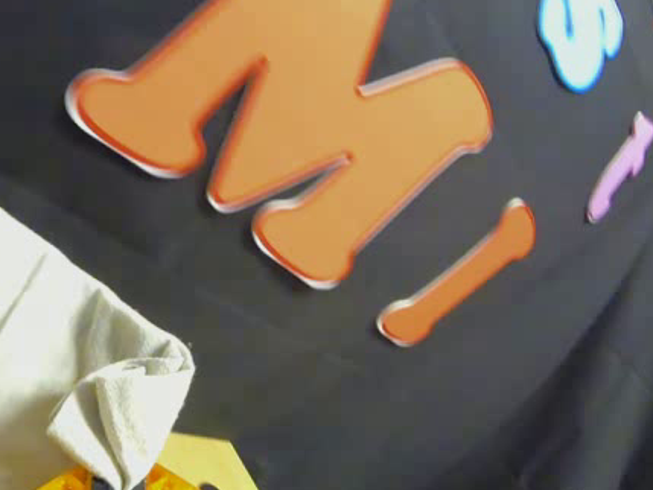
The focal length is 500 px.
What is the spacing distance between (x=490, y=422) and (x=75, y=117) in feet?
2.54

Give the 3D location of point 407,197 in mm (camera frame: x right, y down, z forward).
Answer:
(88, -55, 511)

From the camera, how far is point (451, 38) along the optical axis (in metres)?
0.42

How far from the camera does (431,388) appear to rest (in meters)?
0.76

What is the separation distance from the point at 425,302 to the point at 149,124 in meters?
0.44

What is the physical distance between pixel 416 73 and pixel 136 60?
250 millimetres

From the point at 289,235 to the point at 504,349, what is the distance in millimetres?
476

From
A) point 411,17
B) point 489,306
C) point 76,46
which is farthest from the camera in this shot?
point 489,306

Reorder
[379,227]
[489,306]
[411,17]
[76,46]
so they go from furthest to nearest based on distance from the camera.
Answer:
[489,306] > [379,227] > [411,17] > [76,46]

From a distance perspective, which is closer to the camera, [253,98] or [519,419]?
[253,98]

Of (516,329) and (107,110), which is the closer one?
(107,110)

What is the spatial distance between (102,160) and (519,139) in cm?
45.0

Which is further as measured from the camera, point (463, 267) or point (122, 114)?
point (463, 267)

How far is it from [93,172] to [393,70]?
28.5cm

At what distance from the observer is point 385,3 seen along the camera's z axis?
0.38 meters

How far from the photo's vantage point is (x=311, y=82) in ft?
1.29

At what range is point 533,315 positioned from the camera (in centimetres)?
73.9

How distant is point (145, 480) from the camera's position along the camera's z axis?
0.11 meters

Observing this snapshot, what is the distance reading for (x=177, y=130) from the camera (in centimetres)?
37.4

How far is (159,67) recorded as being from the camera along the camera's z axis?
334mm

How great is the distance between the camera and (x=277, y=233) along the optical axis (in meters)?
0.48

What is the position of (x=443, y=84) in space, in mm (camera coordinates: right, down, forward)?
(126, -169, 446)

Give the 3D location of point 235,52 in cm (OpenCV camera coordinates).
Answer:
(-5.9, -16.9, 35.0)
